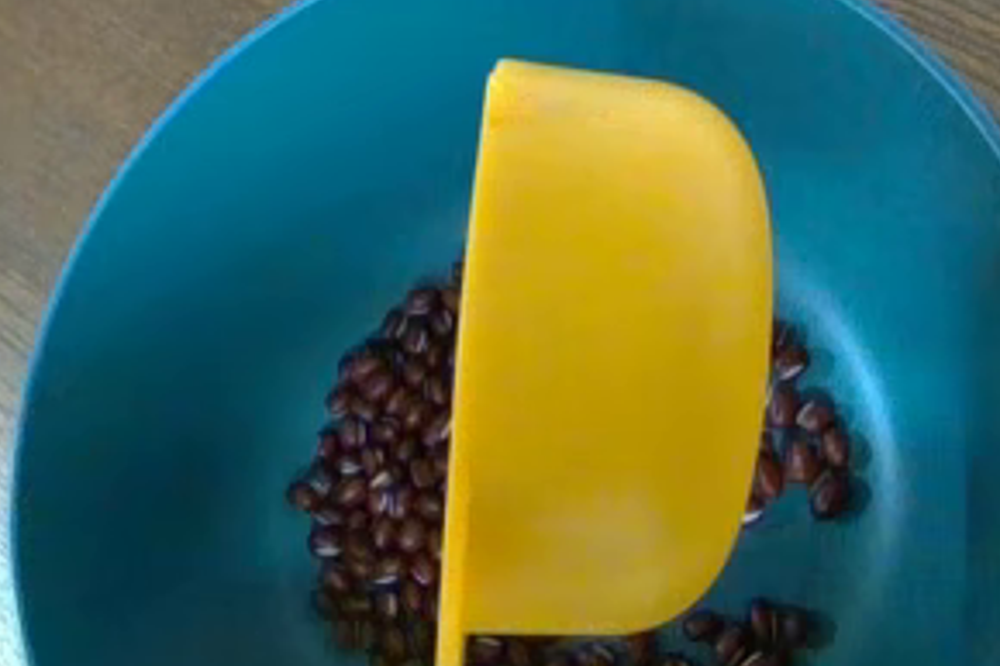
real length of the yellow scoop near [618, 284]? 5.3 cm
